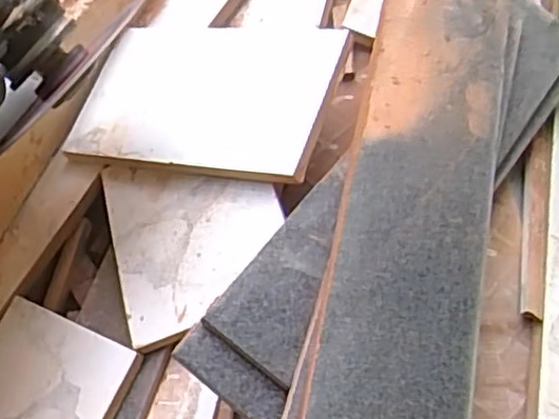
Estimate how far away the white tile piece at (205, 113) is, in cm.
37.2
